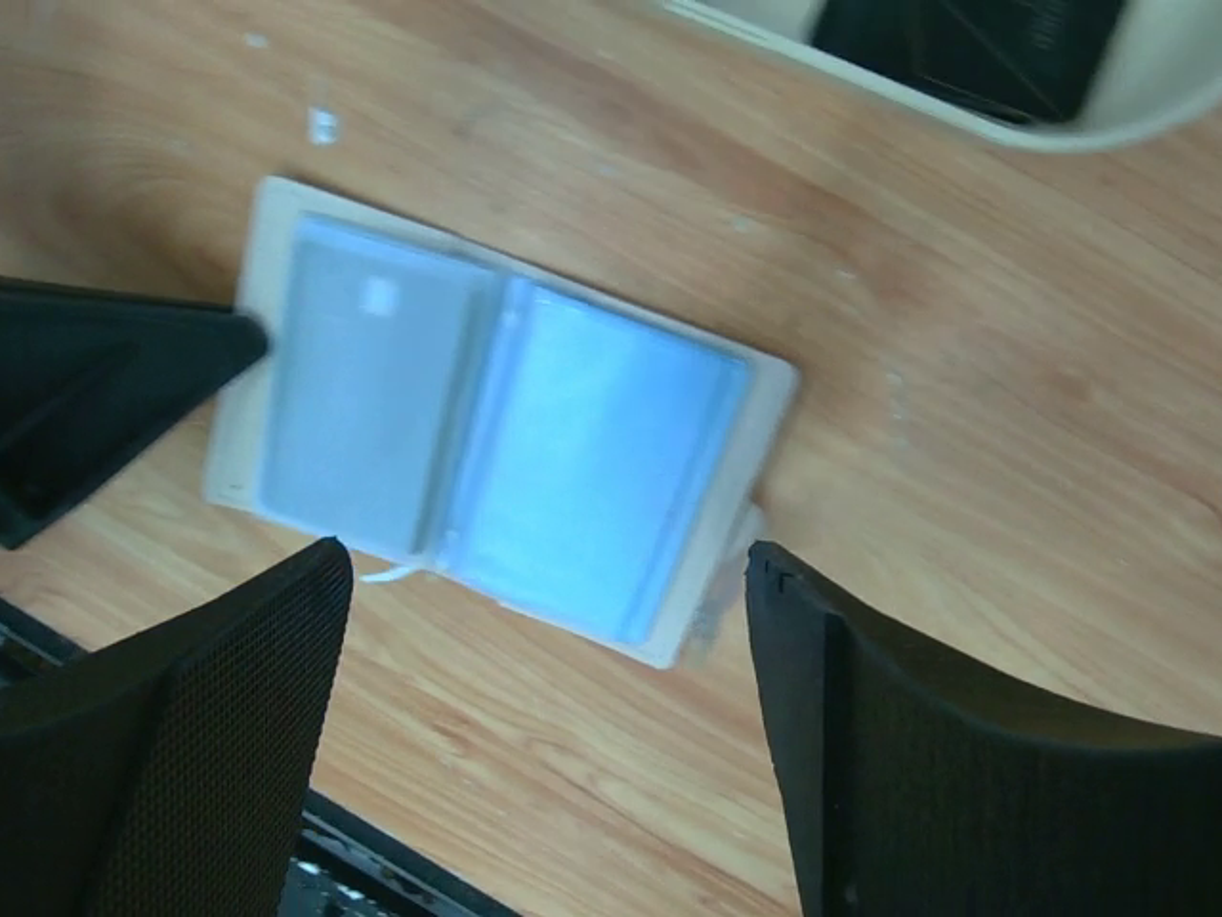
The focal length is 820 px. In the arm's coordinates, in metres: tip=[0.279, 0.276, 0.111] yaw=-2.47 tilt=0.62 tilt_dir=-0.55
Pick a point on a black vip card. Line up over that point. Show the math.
Black vip card: pixel (1001, 56)
Where the gripper would land: (636, 434)
Error right in the image ≈ 0.081 m
Error up in the image ≈ 0.094 m
Image right, in the arm's axes = (cos(yaw), sin(yaw)) = (cos(-2.47), sin(-2.47)) = (-0.783, -0.622)
Image up, in the arm's axes = (-sin(yaw), cos(yaw)) = (0.622, -0.783)
Move = error right · image right + error up · image up = 0.081 · (-0.783, -0.622) + 0.094 · (0.622, -0.783) = (-0.005, -0.124) m
New position = tip + move = (0.279, 0.276) + (-0.005, -0.124) = (0.274, 0.152) m
Length of the move = √((-0.005)² + (-0.124)²) = 0.124 m
Already lined up (within 0.02 m)? 0.124 ≥ 0.02, so no
